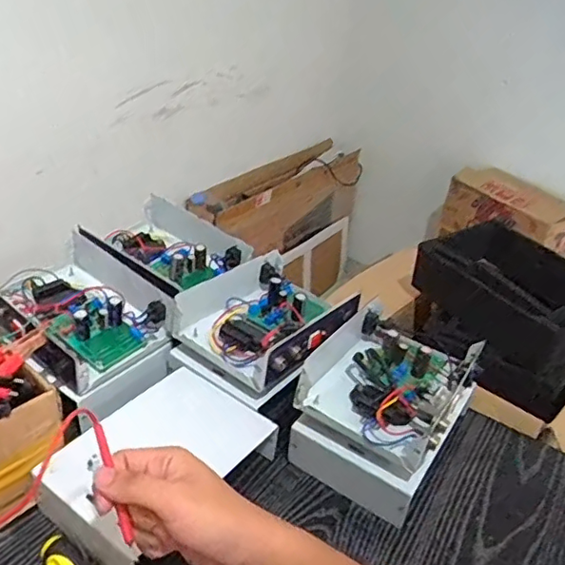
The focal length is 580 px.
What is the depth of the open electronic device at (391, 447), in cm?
68.9
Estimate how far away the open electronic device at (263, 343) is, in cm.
74.3
